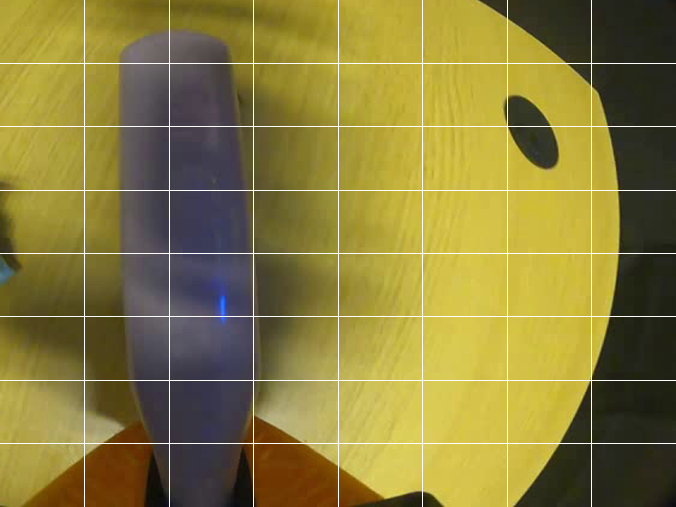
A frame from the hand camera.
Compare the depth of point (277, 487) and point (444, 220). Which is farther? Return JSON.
{"estimate": "point (444, 220)"}
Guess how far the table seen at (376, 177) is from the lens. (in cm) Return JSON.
{"estimate_cm": 17.3}
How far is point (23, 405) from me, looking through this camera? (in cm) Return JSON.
{"estimate_cm": 11.2}
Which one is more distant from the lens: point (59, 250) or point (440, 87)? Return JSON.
{"estimate": "point (440, 87)"}
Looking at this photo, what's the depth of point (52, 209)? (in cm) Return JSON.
{"estimate_cm": 12.2}
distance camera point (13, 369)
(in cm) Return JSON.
{"estimate_cm": 11.2}
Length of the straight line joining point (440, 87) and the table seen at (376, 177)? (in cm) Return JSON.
{"estimate_cm": 8.4}
